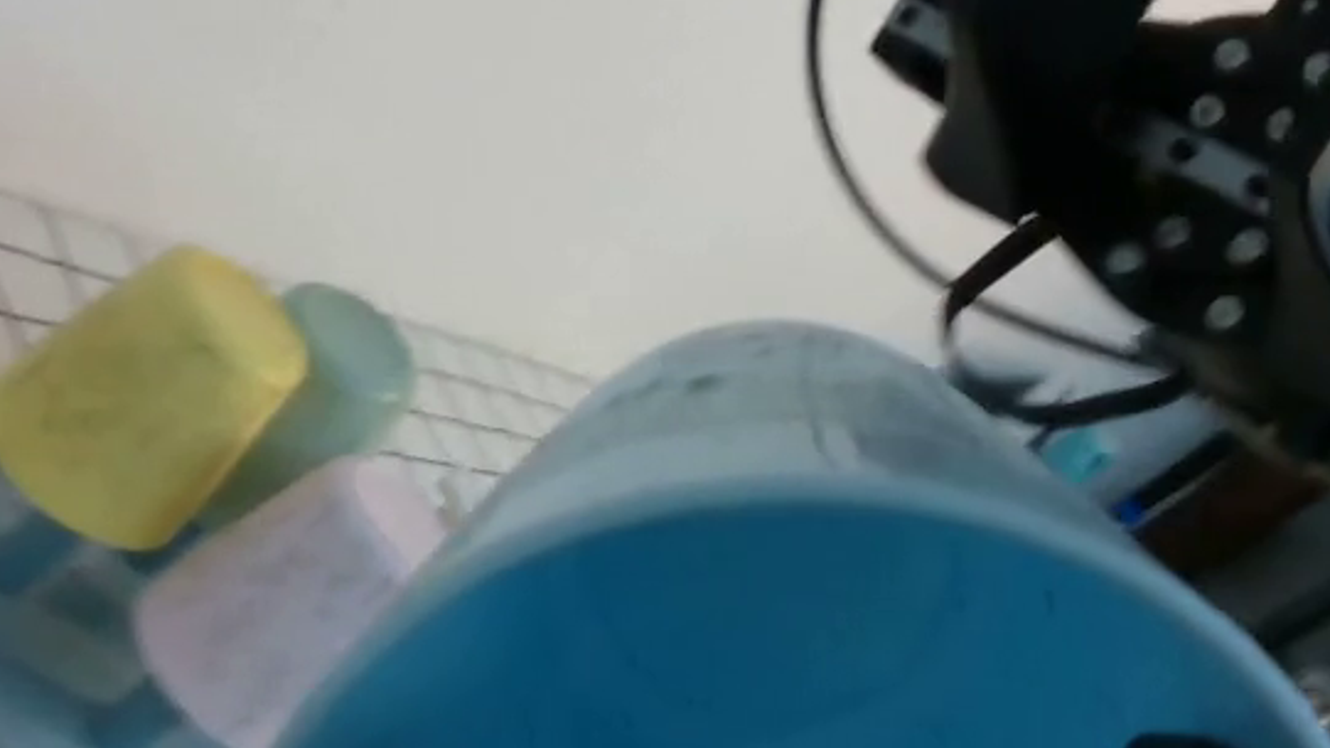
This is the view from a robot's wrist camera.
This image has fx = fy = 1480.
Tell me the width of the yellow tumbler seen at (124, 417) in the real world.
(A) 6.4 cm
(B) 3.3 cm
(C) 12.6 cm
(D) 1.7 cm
(A)
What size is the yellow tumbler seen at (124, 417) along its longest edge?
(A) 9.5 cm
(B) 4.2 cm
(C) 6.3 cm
(A)
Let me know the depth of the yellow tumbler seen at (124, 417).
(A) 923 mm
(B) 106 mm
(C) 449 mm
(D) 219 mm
(C)
